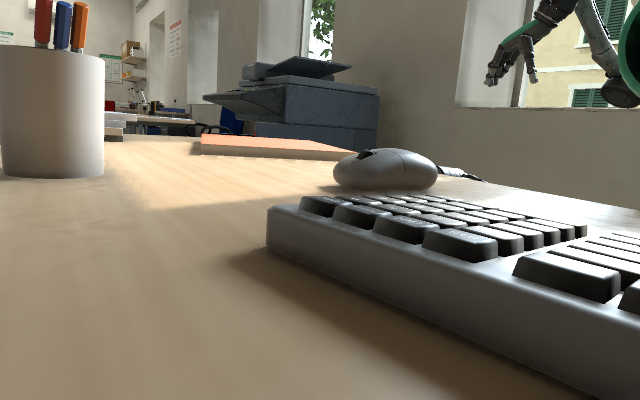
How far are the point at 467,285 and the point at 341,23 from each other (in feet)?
9.45

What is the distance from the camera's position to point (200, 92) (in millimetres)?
5945

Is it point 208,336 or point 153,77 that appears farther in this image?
point 153,77

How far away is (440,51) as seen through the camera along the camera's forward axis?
6.761ft

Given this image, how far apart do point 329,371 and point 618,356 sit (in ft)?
0.21

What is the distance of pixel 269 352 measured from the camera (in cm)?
10.6

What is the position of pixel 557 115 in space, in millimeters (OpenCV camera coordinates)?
(906, -322, 1597)

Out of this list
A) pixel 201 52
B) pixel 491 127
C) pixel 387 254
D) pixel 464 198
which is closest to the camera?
pixel 387 254

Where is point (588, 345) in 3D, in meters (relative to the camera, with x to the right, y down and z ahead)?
(0.061, 0.033, 0.095)

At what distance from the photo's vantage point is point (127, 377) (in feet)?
0.30

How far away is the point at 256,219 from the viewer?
9.57 inches

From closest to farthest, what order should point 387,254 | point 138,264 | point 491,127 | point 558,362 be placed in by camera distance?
point 558,362 < point 387,254 < point 138,264 < point 491,127

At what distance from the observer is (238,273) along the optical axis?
0.16 m

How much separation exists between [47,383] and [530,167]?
6.081ft

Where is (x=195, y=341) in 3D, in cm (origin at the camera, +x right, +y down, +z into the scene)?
(-3.2, 3.7, 10.8)

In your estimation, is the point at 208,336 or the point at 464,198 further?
the point at 464,198

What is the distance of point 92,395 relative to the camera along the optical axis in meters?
0.09

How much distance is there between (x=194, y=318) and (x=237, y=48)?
448.8 centimetres

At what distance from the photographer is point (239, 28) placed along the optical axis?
418.5cm

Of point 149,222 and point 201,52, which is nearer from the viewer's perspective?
point 149,222

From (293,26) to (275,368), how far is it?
4257 mm

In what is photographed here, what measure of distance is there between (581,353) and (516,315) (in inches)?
0.62

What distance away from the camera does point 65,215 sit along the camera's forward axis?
0.722 feet
